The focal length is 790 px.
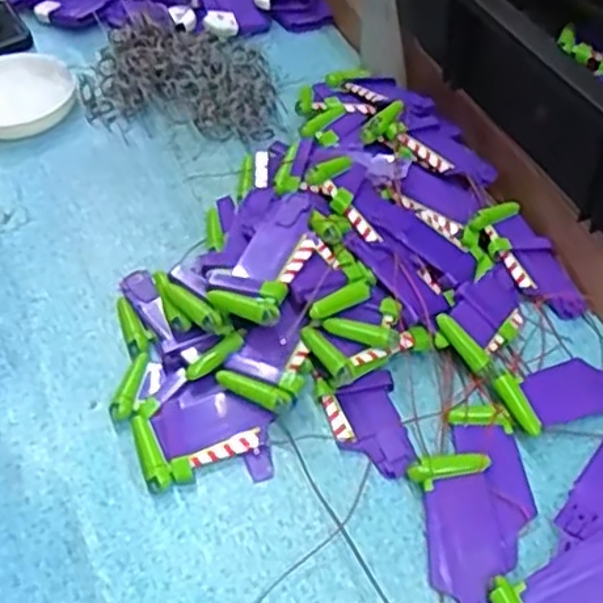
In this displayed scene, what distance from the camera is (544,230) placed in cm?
51.1

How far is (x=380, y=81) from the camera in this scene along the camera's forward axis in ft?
1.983

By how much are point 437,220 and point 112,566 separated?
0.277 metres

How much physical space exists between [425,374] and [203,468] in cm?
13.6

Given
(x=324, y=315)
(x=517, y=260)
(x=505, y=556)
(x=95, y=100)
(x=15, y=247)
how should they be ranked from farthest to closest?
(x=95, y=100)
(x=15, y=247)
(x=517, y=260)
(x=324, y=315)
(x=505, y=556)

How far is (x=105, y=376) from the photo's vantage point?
0.474m

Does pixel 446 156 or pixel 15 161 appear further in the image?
pixel 15 161

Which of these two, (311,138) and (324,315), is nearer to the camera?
(324,315)

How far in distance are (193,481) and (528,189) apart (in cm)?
28.2

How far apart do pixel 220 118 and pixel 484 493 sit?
344 mm

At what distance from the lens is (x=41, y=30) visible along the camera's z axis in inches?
28.21

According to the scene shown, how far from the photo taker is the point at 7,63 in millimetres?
663

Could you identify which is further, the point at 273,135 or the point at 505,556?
the point at 273,135

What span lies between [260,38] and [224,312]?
0.325 m

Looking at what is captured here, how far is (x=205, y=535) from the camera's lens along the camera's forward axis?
1.363 feet

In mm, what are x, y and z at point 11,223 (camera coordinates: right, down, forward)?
(-200, -55, 559)

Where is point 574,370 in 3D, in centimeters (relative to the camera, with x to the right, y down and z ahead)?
(16.2, 4.1, 45.9)

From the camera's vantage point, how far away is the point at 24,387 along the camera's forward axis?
0.475 meters

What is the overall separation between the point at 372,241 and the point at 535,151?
0.382 ft

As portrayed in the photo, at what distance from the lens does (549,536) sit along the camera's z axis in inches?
15.90

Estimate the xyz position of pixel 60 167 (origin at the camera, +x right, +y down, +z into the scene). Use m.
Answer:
(-0.177, -0.100, 0.591)

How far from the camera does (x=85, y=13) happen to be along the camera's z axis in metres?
0.706

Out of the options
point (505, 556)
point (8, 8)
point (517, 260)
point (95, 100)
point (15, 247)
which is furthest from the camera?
point (8, 8)
